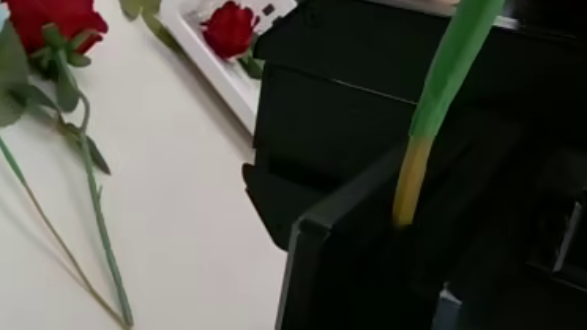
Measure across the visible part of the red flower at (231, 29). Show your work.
Physical size ~ 7.7 cm
Endpoints: (212, 49), (252, 9)
Size in the image = sqrt((252 - 212)**2 + (49 - 9)**2) = 57 px
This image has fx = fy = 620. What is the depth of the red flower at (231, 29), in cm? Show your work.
Distance = focal length * physical size / size in the image = 620 * 7.7 / 57 = 83.8 cm
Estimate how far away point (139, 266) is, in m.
0.516
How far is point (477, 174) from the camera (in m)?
0.099
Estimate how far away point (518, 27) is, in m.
0.121
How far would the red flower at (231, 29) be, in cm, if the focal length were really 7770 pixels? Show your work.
Distance = focal length * physical size / size in the image = 7770 * 7.7 / 57 = 1049.6 cm
